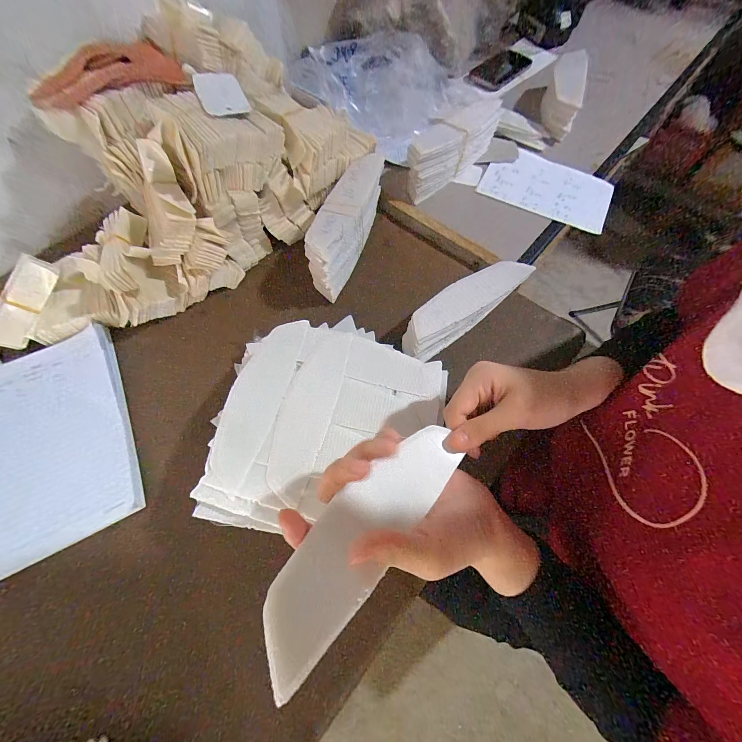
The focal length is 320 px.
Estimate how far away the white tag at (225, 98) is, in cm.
40.9
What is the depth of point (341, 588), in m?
0.191
